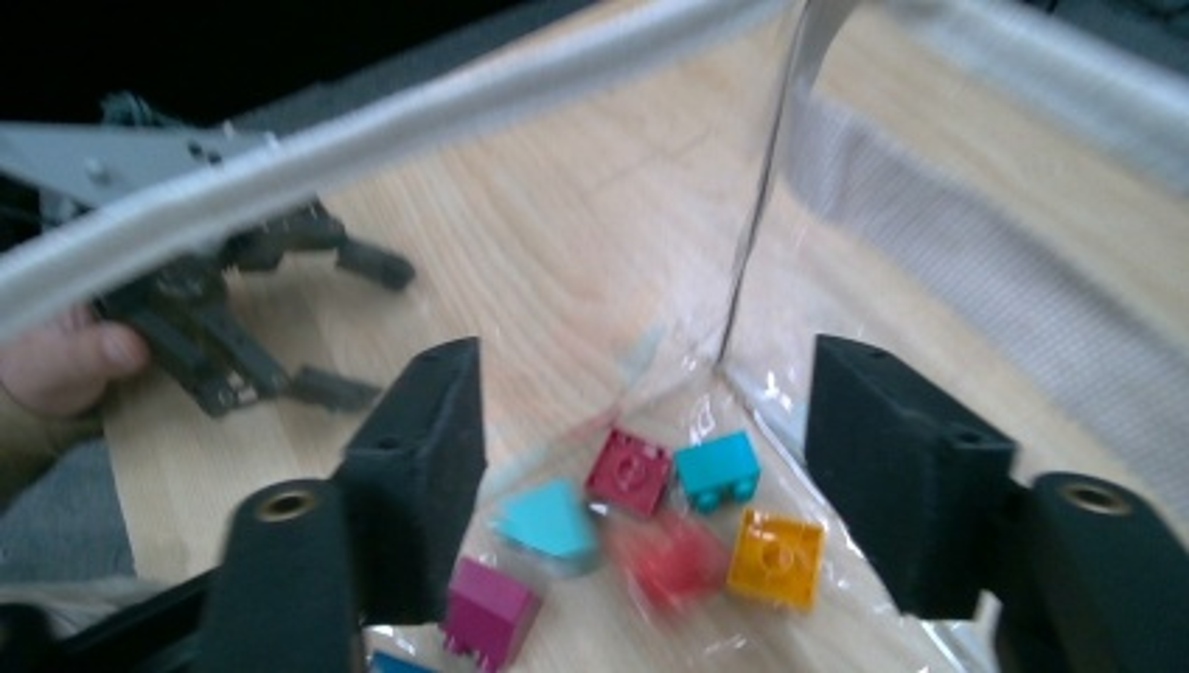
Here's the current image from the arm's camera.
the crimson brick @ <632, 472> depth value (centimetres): 27.0
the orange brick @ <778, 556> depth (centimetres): 23.7
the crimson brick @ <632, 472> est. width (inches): 1.3
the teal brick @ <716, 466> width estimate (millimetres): 33
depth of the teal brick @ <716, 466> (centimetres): 24.6
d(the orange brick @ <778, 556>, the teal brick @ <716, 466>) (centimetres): 4.1
